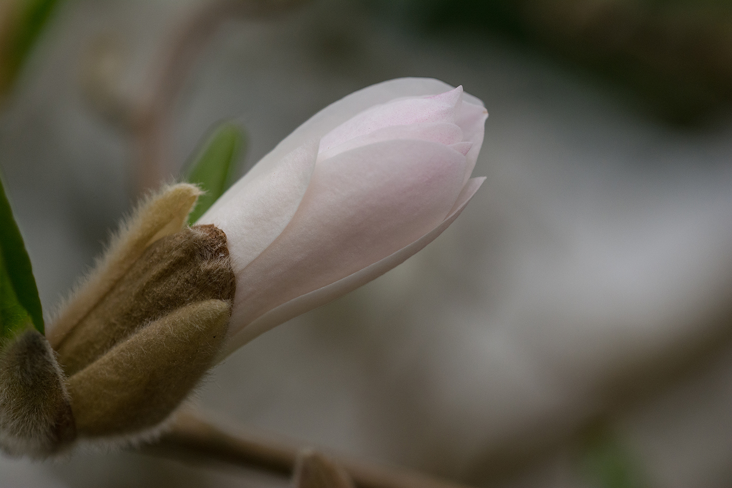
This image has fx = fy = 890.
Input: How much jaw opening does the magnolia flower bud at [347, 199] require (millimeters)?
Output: 17 mm
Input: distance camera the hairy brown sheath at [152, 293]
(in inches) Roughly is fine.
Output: 4 in
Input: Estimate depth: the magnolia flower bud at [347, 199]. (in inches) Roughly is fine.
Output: 4 in
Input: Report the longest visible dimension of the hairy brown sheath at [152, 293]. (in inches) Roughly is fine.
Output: 1 in
